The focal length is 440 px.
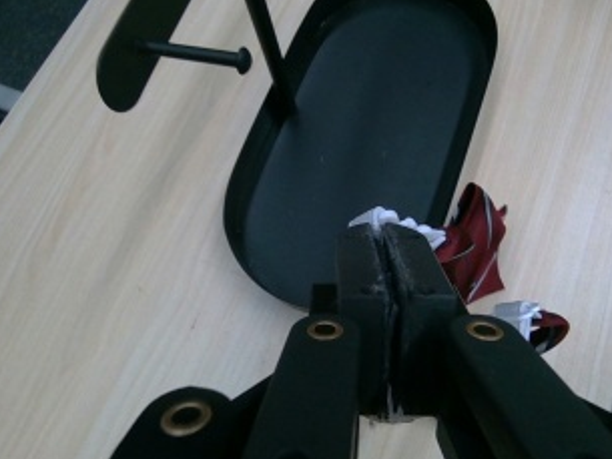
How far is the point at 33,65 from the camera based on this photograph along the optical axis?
1.323 m

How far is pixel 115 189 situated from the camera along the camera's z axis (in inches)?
14.40

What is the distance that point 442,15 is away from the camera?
1.193 feet

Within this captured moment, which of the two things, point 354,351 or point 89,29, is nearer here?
point 354,351

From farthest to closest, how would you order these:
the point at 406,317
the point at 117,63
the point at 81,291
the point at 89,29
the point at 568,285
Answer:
the point at 89,29
the point at 81,291
the point at 568,285
the point at 117,63
the point at 406,317

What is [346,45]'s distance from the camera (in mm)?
368

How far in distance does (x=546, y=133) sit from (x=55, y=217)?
395mm

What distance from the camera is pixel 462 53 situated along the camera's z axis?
1.144 ft

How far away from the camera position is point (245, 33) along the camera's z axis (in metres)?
0.396

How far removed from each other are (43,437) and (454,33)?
437 mm

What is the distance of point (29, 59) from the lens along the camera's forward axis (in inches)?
52.52

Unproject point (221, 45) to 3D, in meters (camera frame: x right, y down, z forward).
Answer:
(-0.075, -0.166, 0.396)

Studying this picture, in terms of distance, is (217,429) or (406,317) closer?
(217,429)

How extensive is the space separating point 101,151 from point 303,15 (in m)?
0.213

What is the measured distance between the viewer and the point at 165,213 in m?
0.350

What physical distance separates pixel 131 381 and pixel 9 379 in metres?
0.095

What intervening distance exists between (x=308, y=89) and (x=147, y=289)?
0.664 feet

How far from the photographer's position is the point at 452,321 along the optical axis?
0.076 meters

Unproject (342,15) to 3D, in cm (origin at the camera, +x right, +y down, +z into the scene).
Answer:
(3.2, -18.7, 37.6)

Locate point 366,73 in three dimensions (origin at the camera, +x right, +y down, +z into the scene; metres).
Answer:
(0.050, -0.129, 0.356)

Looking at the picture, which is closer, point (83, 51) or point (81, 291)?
point (81, 291)

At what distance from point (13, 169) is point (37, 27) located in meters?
1.260

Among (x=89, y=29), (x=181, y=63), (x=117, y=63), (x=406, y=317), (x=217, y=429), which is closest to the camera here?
(x=217, y=429)
